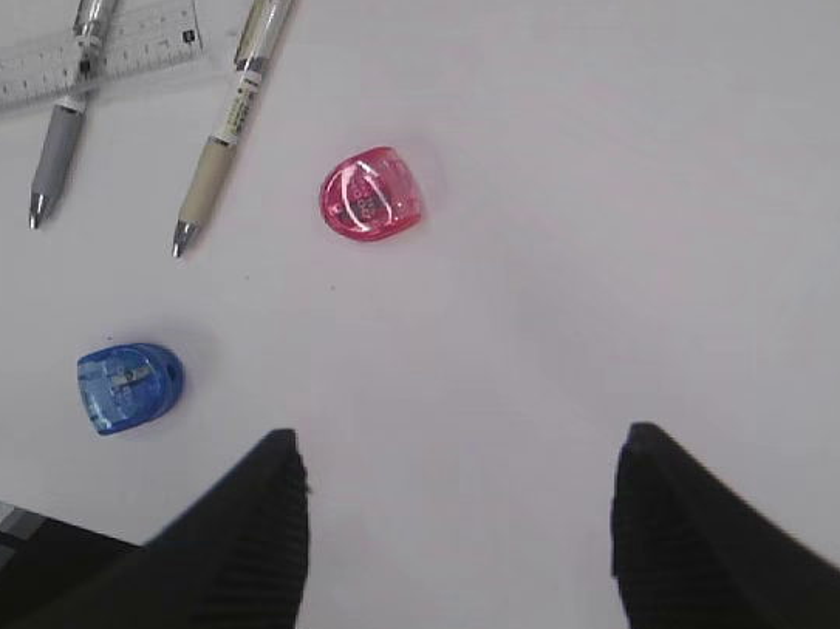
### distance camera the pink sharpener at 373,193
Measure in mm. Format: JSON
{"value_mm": 324}

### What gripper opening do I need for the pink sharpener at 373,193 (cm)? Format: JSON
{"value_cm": 4.2}

